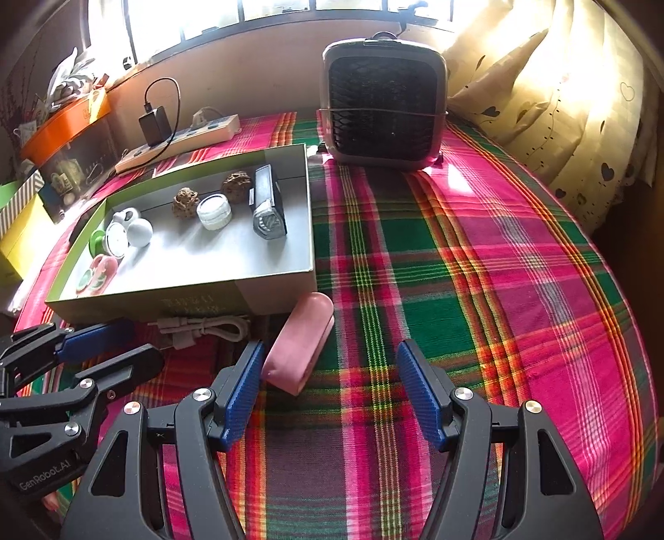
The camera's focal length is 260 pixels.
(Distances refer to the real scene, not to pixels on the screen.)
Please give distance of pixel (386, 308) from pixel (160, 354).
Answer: The distance is about 12.6 centimeters.
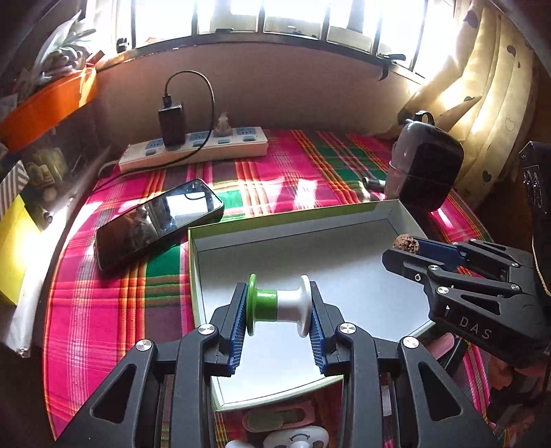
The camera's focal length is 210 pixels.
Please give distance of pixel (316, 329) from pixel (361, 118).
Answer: The distance is about 54.1 centimeters.
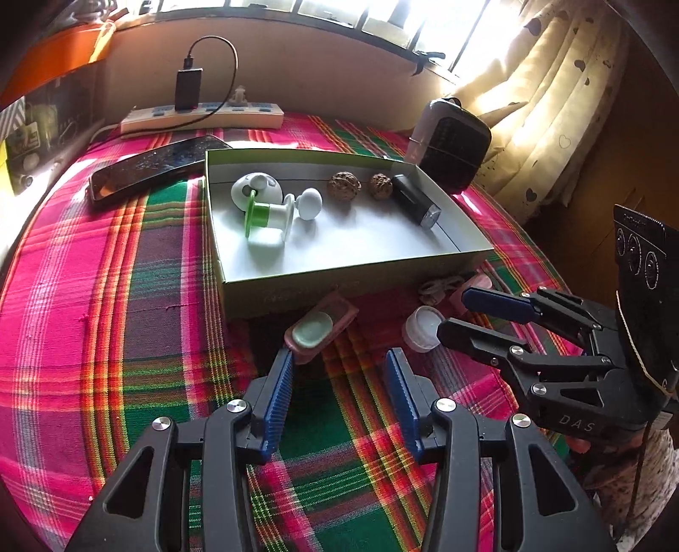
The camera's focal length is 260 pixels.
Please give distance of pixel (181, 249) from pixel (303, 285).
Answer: The distance is about 9.5 centimeters.
